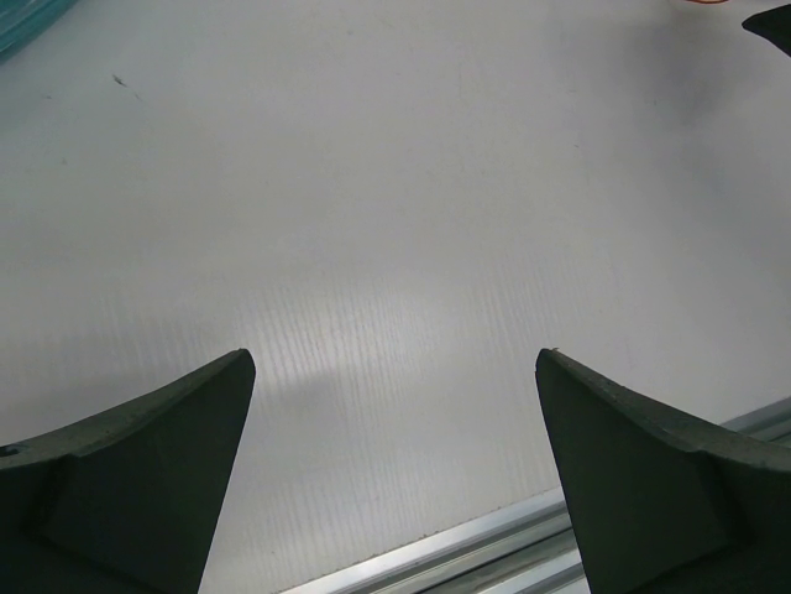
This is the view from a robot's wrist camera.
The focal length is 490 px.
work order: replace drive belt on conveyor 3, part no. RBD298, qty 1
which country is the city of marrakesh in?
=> marrakesh is in morocco.
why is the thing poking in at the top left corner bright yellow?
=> it's not yellow, it's teal
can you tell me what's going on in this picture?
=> a gripper's two fingers are over a mostly bare, pale surface with a metal rail along its edge, and bits of other objects just show at the top corners.
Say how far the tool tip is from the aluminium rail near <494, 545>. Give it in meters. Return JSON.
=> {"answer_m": 0.200}
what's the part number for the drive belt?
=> the part number for the drive belt is RBD298.
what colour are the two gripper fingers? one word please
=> black
